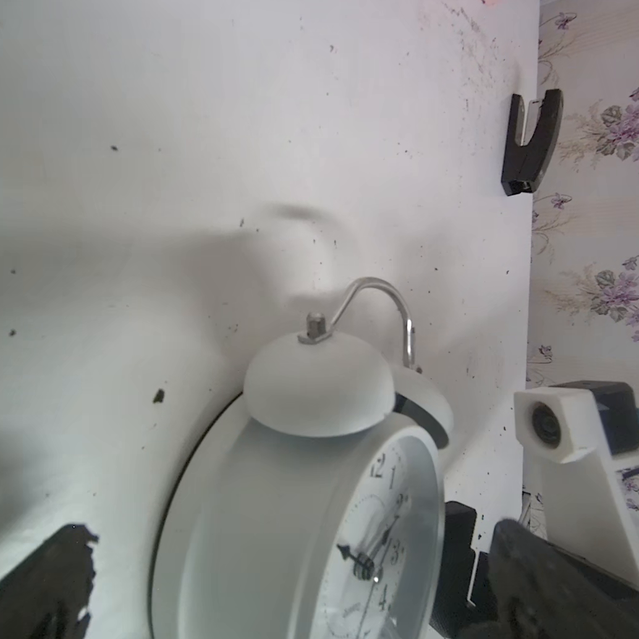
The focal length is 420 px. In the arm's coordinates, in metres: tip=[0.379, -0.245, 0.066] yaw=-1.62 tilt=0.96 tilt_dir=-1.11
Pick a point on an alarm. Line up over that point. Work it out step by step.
Alarm: pixel (297, 549)
Going straight down, the gripper lands at: (155, 472)
Gap right in the image ≈ 0.013 m
Gap up in the image ≈ -0.010 m
Image right, in the arm's axes = (cos(yaw), sin(yaw)) = (cos(-1.62), sin(-1.62)) = (-0.049, -0.999)
Image up, in the arm's axes = (-sin(yaw), cos(yaw)) = (0.999, -0.049)
Move = gap right × image right + gap up × image up = 0.013 × (-0.049, -0.999) + (-0.010) × (0.999, -0.049) = (-0.011, -0.012) m
Goal = tip + move = (0.379, -0.245) + (-0.011, -0.012) = (0.368, -0.257) m
Length of the move = √((-0.011)² + (-0.012)²) = 0.016 m
Lined up to begin with (within 0.02 m)? 0.016 < 0.02, so yes
